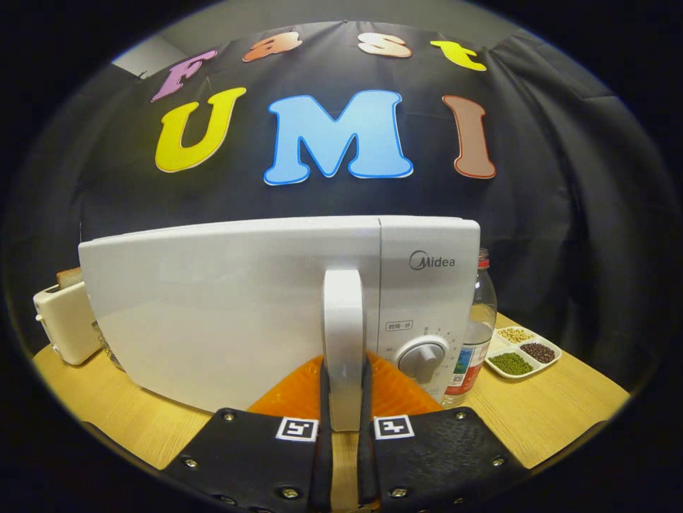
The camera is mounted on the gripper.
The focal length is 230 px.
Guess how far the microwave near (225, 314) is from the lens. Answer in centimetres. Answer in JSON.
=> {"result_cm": 13.4}
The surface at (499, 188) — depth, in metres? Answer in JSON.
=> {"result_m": 0.520}
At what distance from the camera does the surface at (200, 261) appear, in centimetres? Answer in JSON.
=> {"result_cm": 12.8}
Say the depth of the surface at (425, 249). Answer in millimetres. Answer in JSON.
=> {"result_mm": 133}
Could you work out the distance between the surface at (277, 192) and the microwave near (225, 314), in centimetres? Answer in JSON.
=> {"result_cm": 44.5}
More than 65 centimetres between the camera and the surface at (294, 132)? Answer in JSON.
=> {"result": false}
